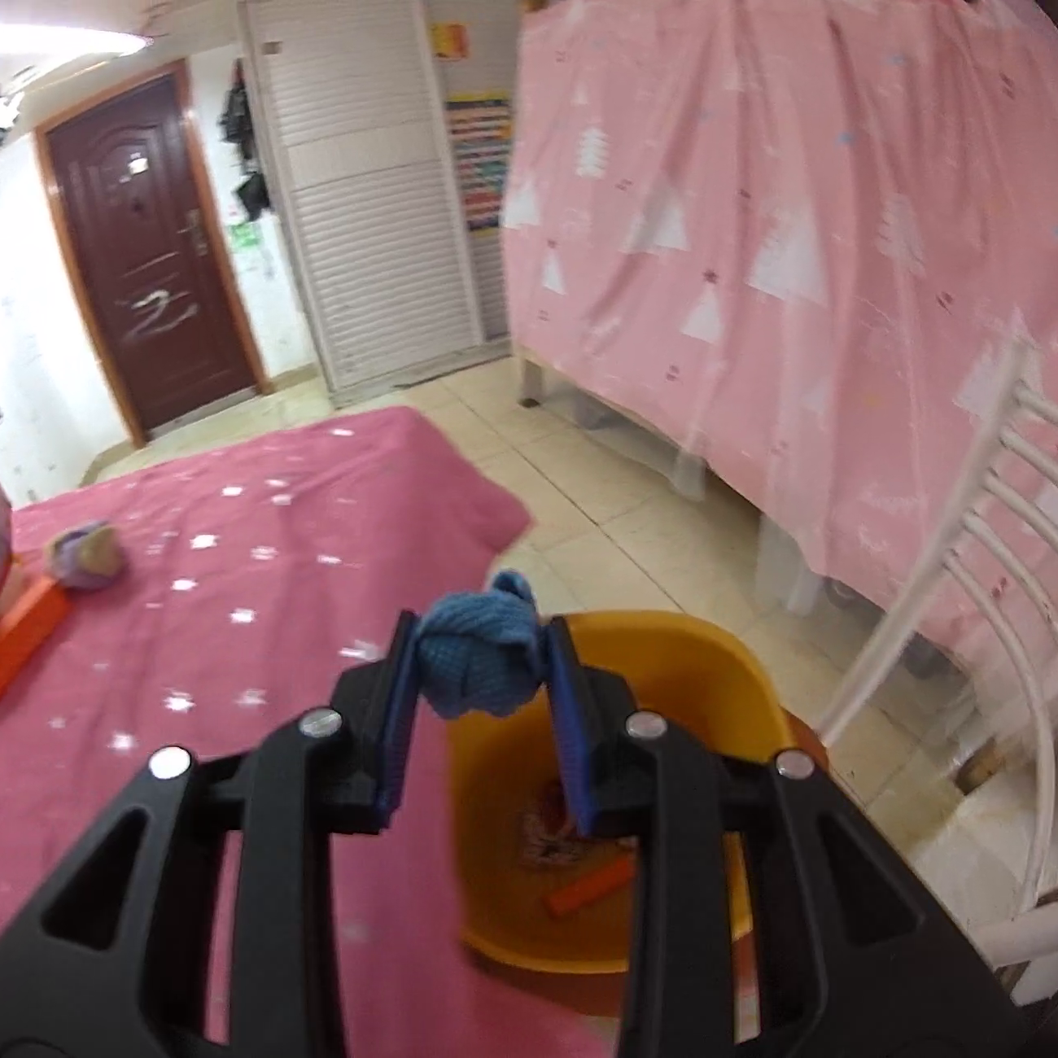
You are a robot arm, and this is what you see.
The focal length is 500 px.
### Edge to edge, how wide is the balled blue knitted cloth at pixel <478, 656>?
about 26 mm

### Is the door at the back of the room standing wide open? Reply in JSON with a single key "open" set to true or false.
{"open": false}

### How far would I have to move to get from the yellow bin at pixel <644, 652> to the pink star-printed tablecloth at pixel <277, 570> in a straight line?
about 239 mm

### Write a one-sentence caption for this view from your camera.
A black gripper holds a balled-up blue cloth near a yellow bin beside a pink-covered surface in a tiled room.

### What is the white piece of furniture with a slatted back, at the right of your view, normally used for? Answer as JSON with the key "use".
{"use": "sitting on"}

